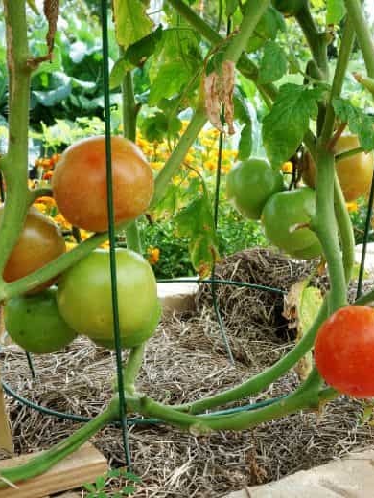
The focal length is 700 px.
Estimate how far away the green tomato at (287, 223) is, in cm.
100.7
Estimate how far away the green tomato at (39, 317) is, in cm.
87.4
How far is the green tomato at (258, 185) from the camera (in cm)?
106.6
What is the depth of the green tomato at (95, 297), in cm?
82.3
